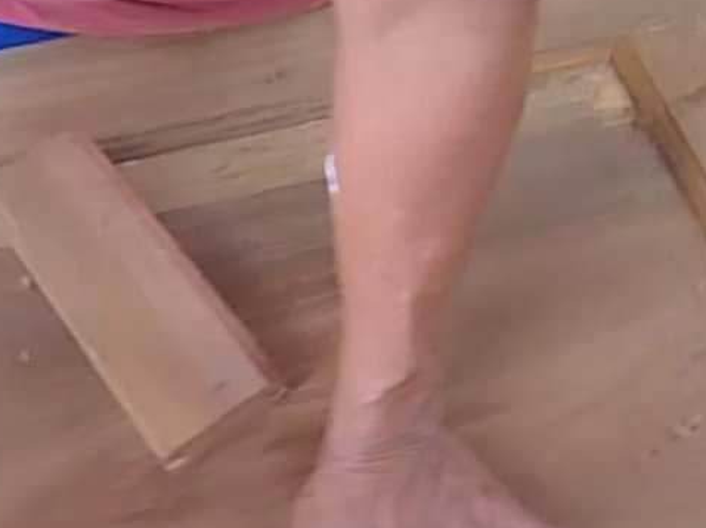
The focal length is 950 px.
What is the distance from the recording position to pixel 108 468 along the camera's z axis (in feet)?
1.742

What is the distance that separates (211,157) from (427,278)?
0.861ft

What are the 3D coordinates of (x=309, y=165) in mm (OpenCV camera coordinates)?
(-29, -66, 637)

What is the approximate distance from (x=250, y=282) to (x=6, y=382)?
0.158 metres

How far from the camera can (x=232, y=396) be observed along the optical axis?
514 mm

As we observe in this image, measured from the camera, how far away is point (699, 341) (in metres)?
0.568

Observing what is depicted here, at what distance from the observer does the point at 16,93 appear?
2.212 ft

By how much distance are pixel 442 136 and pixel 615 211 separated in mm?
277

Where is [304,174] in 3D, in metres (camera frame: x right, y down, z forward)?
(-0.032, -0.060, 0.635)

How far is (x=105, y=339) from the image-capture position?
20.87 inches

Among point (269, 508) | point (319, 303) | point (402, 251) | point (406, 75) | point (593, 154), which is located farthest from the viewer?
point (593, 154)

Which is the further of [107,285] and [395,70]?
[107,285]

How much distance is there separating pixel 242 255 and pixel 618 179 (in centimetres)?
25.7

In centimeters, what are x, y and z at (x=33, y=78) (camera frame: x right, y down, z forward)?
(-23.5, -13.6, 68.0)

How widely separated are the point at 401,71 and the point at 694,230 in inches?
12.00

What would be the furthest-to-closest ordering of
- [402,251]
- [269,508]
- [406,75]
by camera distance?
[269,508]
[402,251]
[406,75]

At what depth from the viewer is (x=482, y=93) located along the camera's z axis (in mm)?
383

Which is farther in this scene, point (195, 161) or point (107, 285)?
point (195, 161)

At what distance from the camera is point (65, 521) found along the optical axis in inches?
20.24

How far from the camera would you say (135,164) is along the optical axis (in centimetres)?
63.6

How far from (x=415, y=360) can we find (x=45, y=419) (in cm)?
23.4

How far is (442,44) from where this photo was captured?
1.213ft

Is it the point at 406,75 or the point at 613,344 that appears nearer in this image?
the point at 406,75
